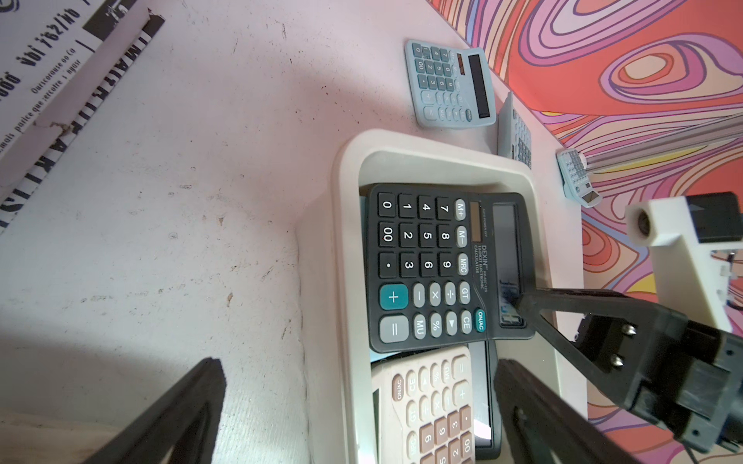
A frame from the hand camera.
Question: Sideways distance, fingertips to the cream storage box at pixel column 345, row 200?
Answer: It's 16 mm left.

Question: Given the gripper's current pointing direction, how far ahead of the fingertips is the cream calculator at pixel column 425, row 405?
Answer: Close to 66 mm.

Question: How far from the tips of my gripper is the black calculator at pixel column 442, row 265?
Answer: 133 mm in a straight line.

Question: Given the gripper's current pointing direction, how far ahead of the fingertips is the cream storage box at pixel column 345, row 200?
Answer: Around 79 mm to go.

Question: Operator question: is the cream calculator at pixel column 425, row 405 on the right of the gripper? Reply YES or NO.
Answer: YES.

